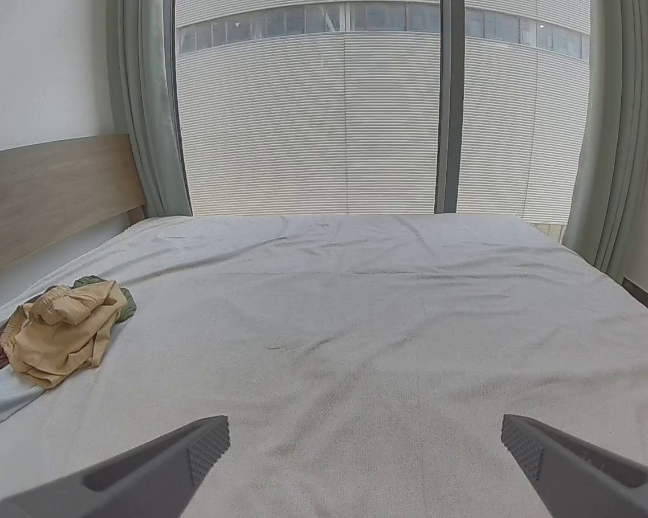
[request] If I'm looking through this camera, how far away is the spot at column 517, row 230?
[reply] 105.9 cm.
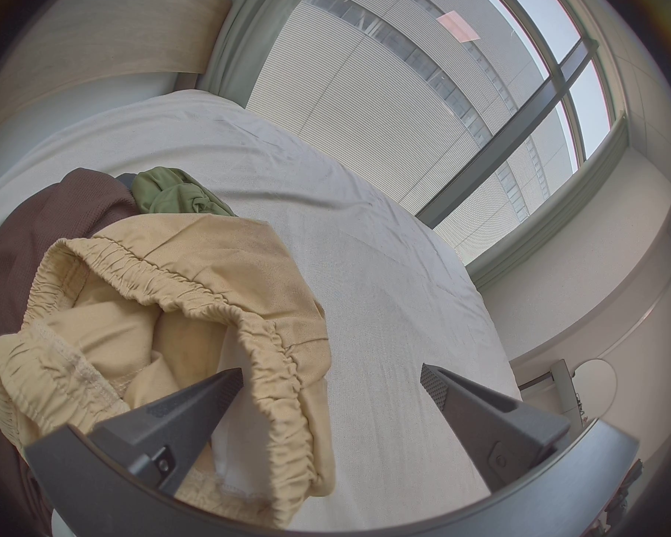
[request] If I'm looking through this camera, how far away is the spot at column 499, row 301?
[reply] 152.5 cm.
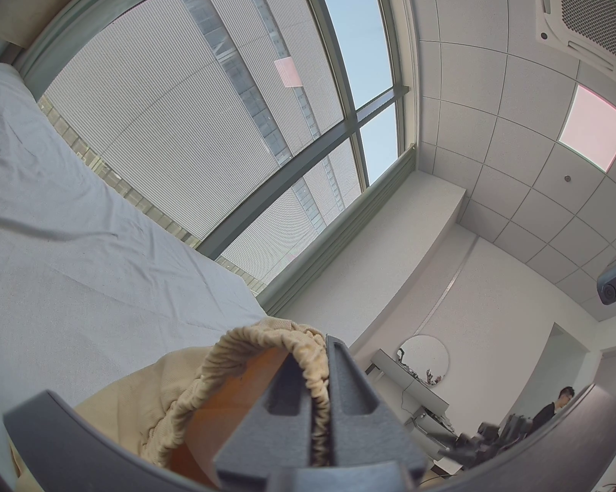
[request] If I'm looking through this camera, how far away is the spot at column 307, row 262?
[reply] 191.9 cm.
